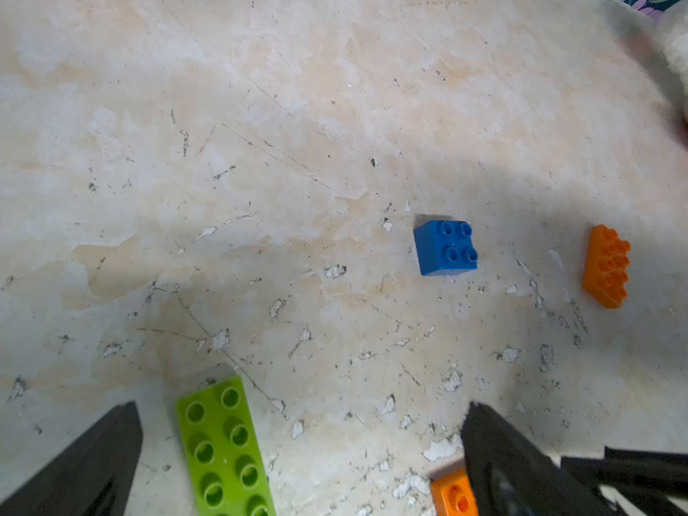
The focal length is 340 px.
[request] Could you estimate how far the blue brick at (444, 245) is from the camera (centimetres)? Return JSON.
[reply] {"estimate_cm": 22.5}
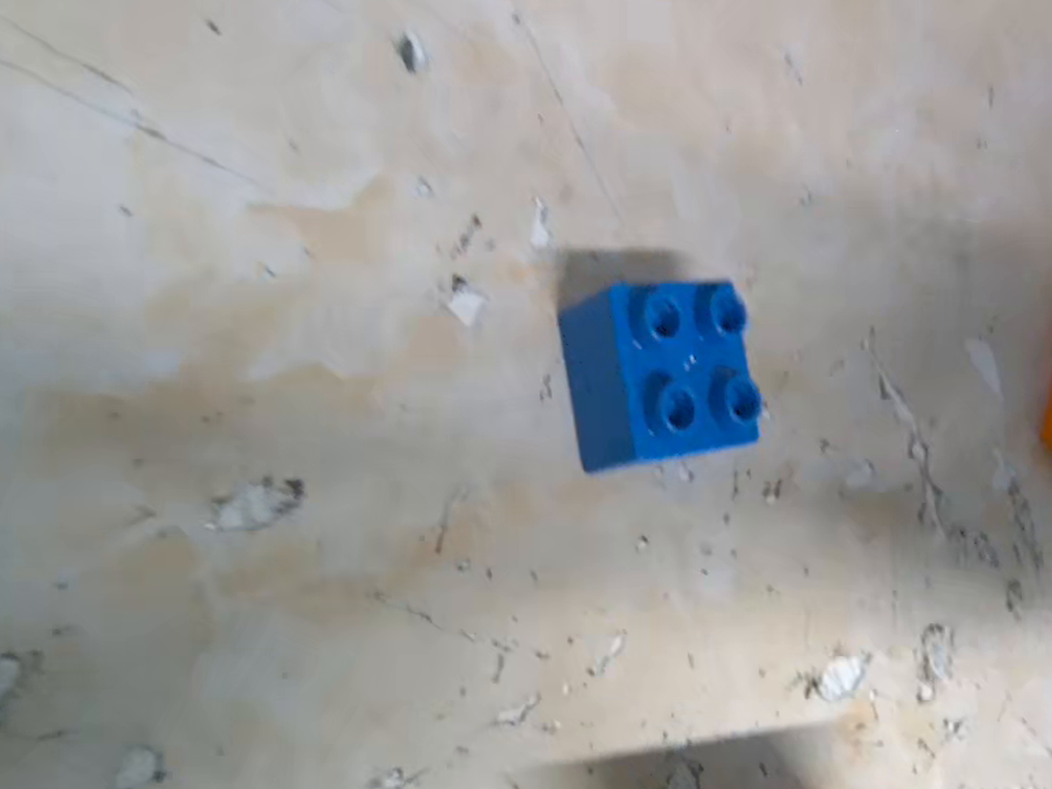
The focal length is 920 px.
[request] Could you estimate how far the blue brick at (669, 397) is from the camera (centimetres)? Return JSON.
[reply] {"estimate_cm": 17.5}
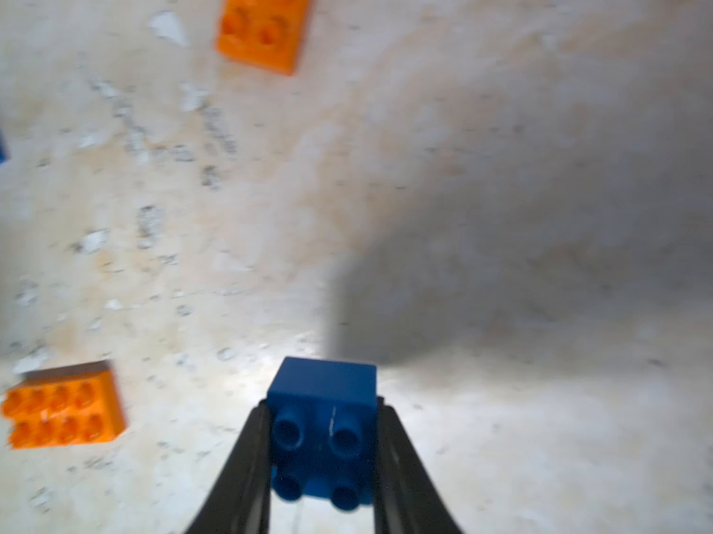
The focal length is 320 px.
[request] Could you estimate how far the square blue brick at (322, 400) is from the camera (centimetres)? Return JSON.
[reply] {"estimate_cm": 8.3}
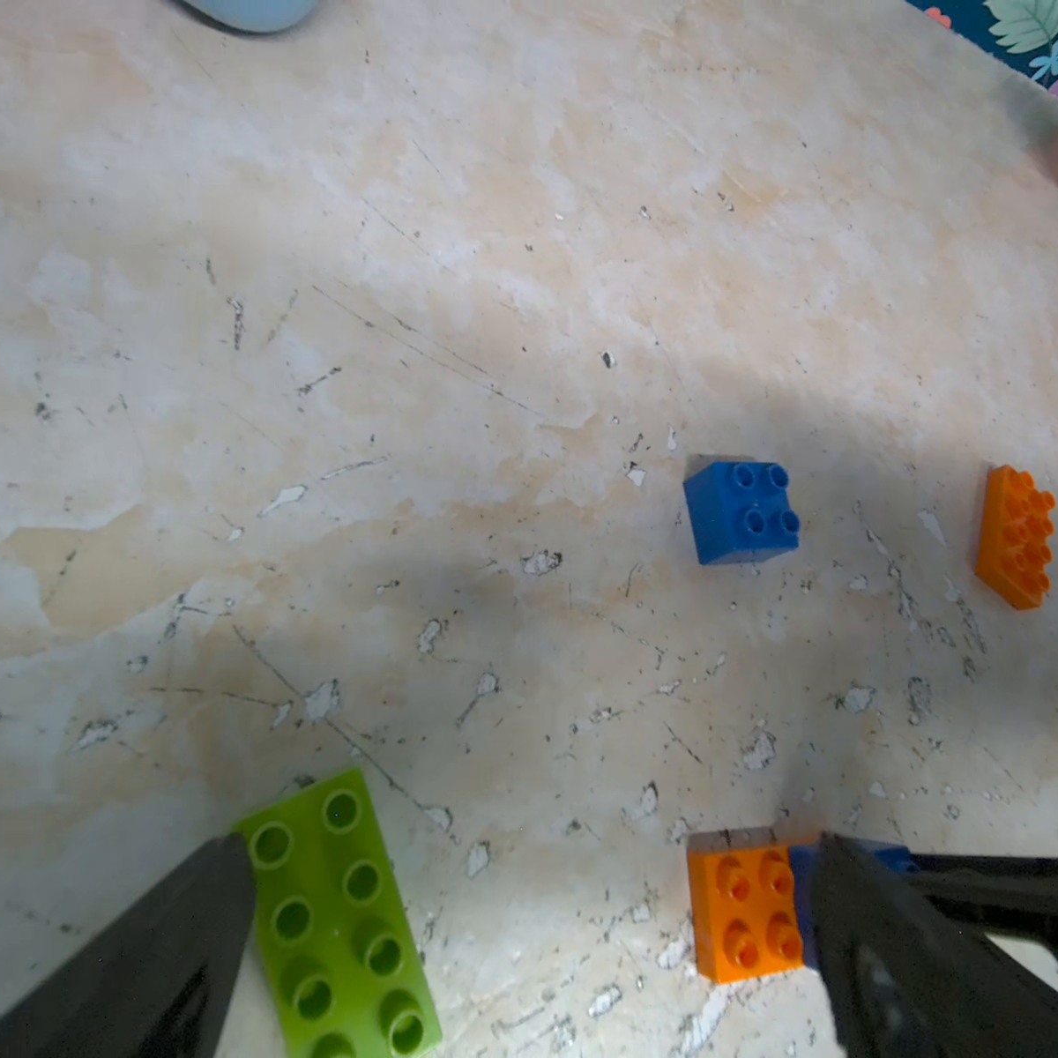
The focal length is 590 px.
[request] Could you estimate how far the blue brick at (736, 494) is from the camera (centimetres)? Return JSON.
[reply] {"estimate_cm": 21.2}
